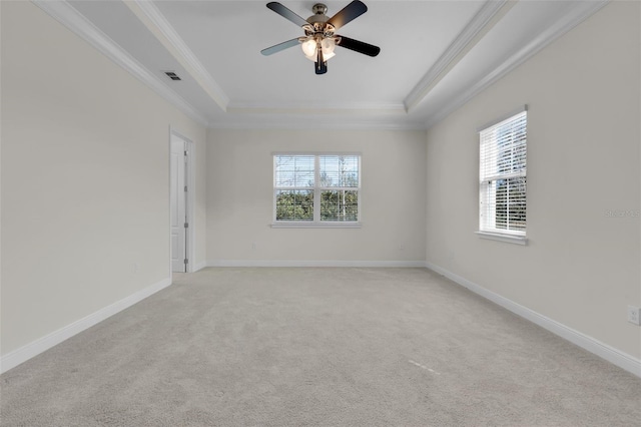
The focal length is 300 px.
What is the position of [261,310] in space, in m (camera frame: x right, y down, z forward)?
(-0.64, 1.05, 3.29)

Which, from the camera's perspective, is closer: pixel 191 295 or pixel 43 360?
pixel 43 360

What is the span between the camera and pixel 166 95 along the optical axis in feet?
13.6

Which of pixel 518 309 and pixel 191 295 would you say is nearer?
pixel 518 309

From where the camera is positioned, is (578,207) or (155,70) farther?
(155,70)

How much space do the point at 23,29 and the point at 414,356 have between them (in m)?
3.68

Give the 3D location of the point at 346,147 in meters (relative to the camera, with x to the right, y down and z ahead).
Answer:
(0.49, -1.25, 5.78)

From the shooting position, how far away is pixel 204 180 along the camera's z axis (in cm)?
572

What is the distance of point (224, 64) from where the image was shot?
384cm

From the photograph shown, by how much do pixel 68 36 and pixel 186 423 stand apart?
311 centimetres

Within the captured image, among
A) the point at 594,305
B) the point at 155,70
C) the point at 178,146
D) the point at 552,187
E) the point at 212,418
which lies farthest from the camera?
the point at 178,146

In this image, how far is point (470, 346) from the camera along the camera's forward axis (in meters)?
2.40

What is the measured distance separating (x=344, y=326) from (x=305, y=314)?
49cm

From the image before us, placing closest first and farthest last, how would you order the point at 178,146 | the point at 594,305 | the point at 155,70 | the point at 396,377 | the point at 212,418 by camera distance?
1. the point at 212,418
2. the point at 396,377
3. the point at 594,305
4. the point at 155,70
5. the point at 178,146

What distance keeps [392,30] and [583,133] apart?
6.43ft

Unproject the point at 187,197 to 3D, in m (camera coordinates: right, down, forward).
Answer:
(-2.27, -0.27, 5.18)

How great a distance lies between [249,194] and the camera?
228 inches

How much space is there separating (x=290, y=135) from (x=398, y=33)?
9.78 feet

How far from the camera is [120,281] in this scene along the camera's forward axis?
10.8 feet

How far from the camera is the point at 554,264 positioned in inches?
106

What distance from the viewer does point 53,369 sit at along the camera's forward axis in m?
2.04

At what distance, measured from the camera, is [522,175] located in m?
3.17

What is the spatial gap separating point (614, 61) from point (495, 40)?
103cm
